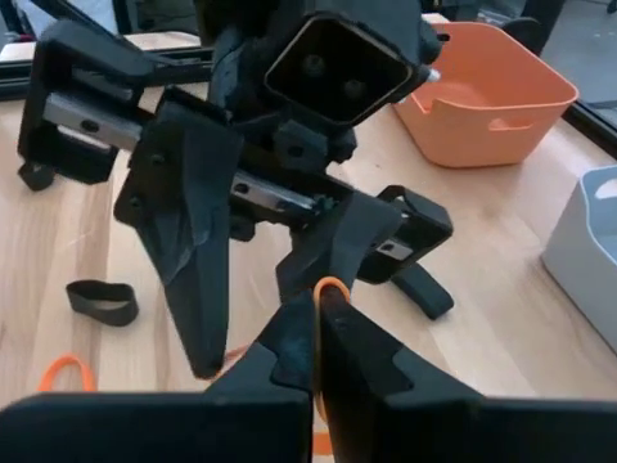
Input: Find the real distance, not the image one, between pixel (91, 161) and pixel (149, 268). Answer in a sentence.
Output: Pixel (91, 161) and pixel (149, 268) are 0.187 m apart.
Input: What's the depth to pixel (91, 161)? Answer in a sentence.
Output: Relative to the camera, pixel (91, 161) sits at a depth of 0.163 m.
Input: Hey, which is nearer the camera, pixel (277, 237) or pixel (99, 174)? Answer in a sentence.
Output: Of pixel (277, 237) and pixel (99, 174), the camera is closer to pixel (99, 174).
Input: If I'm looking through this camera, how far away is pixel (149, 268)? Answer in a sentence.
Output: The estimated depth of pixel (149, 268) from the camera is 0.335 m.
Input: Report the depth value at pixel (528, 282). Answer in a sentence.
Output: The camera is separated from pixel (528, 282) by 0.351 m.
